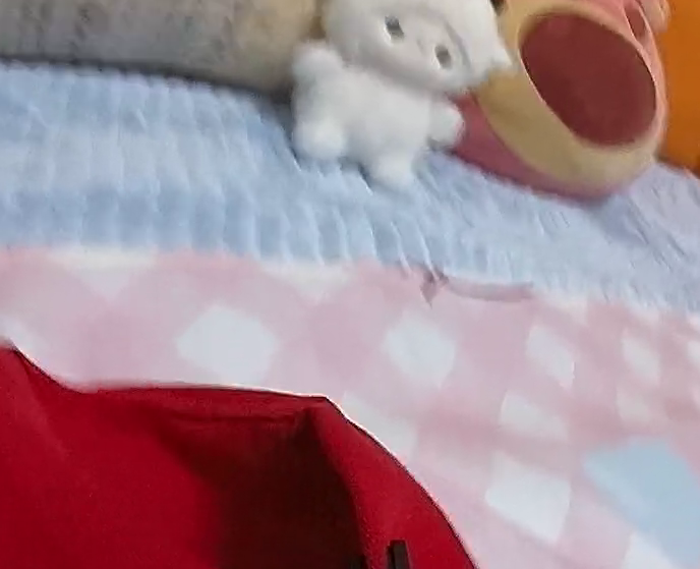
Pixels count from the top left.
[request] white plush visible? Yes or no?
[reply] yes
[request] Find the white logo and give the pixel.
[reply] This image doesn't seem to have a white logo in it.
[request] Locate a pink bear cushion and estimate the distance from the camera (inches).
[reply] x=573, y=95, 19 inches
[request] Which one is more in the foreground, the point at x=69, y=294 or the point at x=625, y=451?
[reply] the point at x=69, y=294
